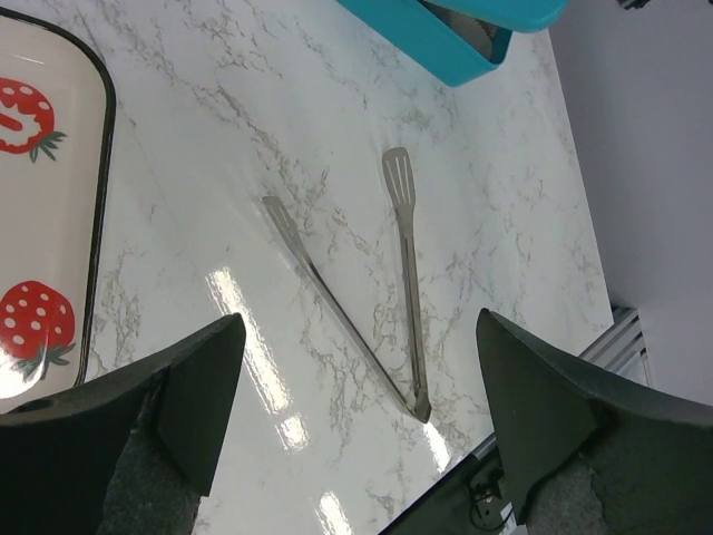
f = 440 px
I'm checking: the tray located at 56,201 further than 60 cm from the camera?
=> no
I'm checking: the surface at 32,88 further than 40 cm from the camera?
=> no
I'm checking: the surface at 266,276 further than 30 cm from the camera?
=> yes
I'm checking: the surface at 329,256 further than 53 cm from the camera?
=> no
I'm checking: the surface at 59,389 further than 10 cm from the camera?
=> yes
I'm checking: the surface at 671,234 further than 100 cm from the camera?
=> no
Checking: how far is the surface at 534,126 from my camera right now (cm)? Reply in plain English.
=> Its depth is about 54.5 cm.
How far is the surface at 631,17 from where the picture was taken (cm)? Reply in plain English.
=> 52.6 cm from the camera.
